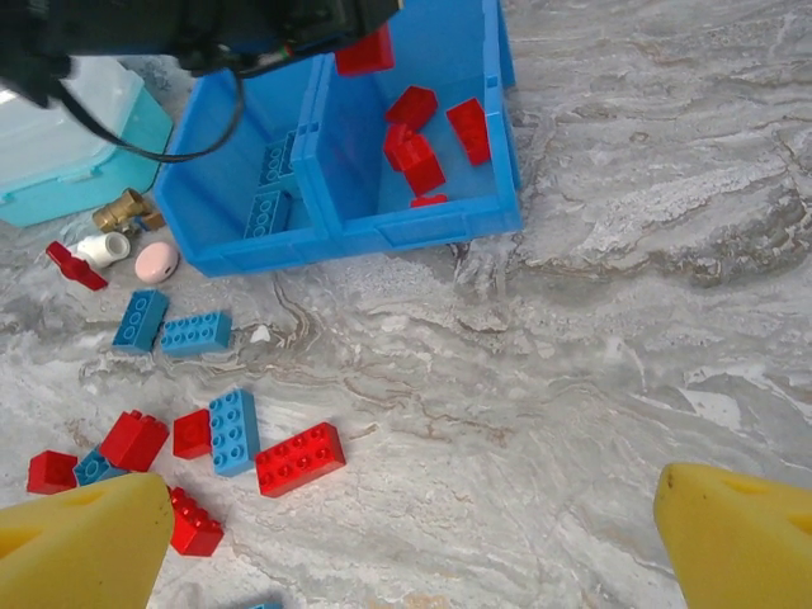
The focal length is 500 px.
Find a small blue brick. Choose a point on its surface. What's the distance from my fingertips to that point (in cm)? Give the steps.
Where the fingertips would meet: pixel (413, 492), depth ≈ 9.3 cm
Small blue brick: pixel (133, 339), depth ≈ 48.9 cm
Forward = object depth − fingertip depth = 48.9 − 9.3 = 39.6 cm
Right of the fingertips ≈ -27.3 cm
Down from the fingertips ≈ -0.1 cm
Distance = √(forward² + right² + down²) = √(39.6² + (-27.3)² + (-0.1)²) = 48.1 cm
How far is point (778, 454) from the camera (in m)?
0.28
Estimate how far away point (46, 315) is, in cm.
59.1
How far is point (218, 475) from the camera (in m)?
0.41
